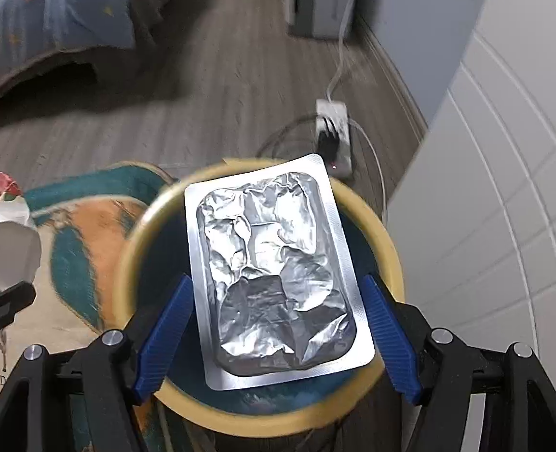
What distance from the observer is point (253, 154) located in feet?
2.137

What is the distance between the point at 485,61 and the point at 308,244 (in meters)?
0.276

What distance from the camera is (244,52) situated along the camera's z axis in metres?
0.863

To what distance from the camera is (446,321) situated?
31.4cm

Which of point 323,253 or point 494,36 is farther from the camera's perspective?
point 494,36

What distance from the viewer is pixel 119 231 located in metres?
0.292

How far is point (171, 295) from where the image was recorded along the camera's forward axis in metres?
0.098

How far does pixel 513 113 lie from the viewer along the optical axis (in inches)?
7.36

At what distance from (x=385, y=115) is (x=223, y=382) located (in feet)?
2.545

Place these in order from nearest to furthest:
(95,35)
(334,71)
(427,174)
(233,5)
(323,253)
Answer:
(323,253)
(427,174)
(95,35)
(334,71)
(233,5)

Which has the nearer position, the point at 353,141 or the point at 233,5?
the point at 353,141

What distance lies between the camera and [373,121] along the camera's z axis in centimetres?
70.7

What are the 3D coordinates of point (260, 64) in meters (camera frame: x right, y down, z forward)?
(-0.056, -0.500, 0.825)

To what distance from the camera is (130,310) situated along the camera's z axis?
23.4cm

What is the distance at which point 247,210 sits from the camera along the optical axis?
0.410 feet

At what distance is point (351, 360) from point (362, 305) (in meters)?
0.023

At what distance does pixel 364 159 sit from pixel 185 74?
608 millimetres

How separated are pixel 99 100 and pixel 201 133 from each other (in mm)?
429

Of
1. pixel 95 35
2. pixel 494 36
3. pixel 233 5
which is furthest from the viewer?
pixel 233 5

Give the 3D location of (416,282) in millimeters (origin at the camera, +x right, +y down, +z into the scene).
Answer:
(207, 88, 404)

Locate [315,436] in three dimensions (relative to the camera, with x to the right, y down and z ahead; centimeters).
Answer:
(6.0, 34.1, 38.8)

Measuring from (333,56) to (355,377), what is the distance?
947 mm

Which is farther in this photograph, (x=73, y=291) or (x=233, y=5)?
(x=233, y=5)
